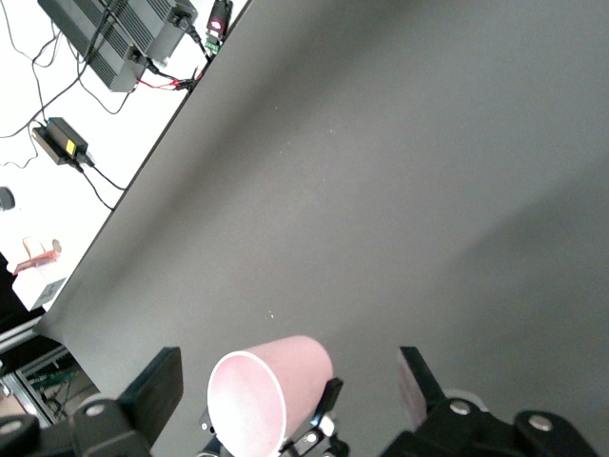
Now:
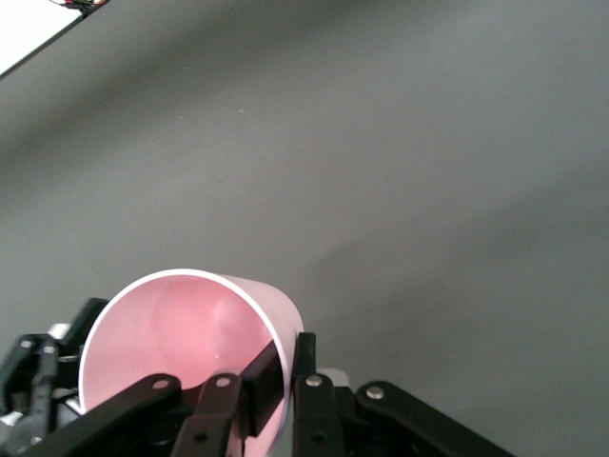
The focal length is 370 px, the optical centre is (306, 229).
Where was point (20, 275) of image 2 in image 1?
[192, 309]
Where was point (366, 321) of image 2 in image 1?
[504, 306]
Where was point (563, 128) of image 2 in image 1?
out of view
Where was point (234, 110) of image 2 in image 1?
[325, 132]
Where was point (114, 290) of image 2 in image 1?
[262, 311]
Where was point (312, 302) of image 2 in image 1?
[441, 295]
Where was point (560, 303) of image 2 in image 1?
out of view
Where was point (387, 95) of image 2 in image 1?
[473, 72]
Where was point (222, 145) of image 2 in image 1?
[321, 166]
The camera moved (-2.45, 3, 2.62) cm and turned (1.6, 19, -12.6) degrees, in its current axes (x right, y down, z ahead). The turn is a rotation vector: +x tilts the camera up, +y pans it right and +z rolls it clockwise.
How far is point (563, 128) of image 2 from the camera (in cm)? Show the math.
In image 1: out of view, so can't triangulate
Estimated depth ≈ 49.9 cm
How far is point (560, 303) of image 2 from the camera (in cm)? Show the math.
In image 1: out of view, so can't triangulate
Estimated depth ≈ 54.2 cm
